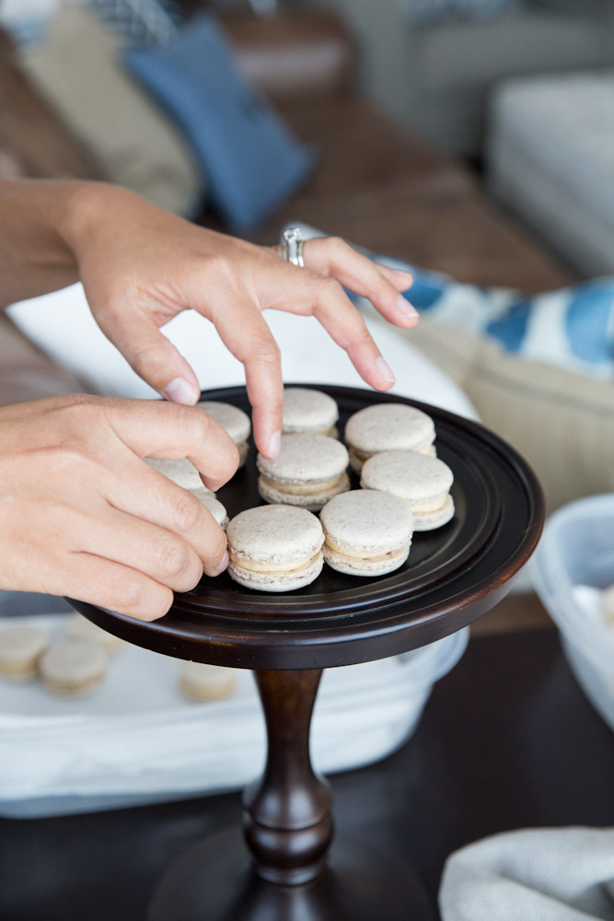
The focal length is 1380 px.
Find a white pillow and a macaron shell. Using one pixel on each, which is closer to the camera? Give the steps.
White pillow: at (211, 355), depth ≈ 108.8 cm
Macaron shell: at (274, 535), depth ≈ 73.1 cm
Compare the depths: 73.1 < 108.8
Closer: macaron shell
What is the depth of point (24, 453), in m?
0.663
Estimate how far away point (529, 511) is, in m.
0.766
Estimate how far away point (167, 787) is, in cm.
94.7
